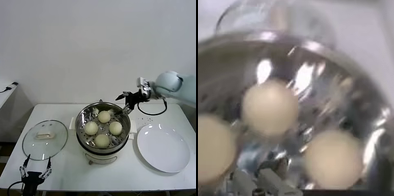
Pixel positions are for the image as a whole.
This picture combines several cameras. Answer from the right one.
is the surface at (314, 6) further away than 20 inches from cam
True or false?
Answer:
True
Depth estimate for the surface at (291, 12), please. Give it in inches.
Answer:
29.5 inches
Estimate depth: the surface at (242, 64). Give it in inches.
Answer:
16.6 inches
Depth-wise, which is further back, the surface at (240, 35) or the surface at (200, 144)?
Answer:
The surface at (240, 35)
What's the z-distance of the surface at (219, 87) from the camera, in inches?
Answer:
16.3 inches
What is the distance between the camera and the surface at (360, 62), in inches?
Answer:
27.0 inches
